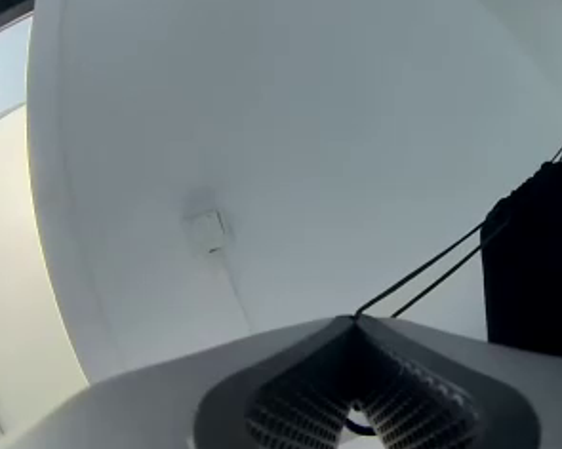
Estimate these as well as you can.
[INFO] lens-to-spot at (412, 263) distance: 63.6 cm.
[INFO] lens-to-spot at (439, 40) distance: 66.5 cm.
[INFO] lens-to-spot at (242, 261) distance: 63.0 cm.
